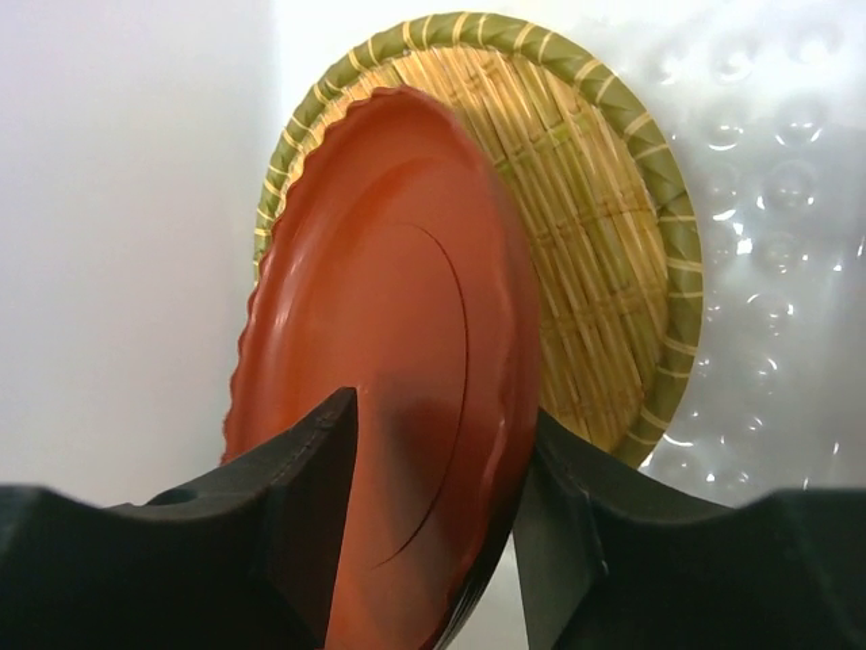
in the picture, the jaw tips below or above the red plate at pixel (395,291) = below
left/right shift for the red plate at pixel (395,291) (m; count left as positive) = +0.01
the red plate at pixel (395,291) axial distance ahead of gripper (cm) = 3
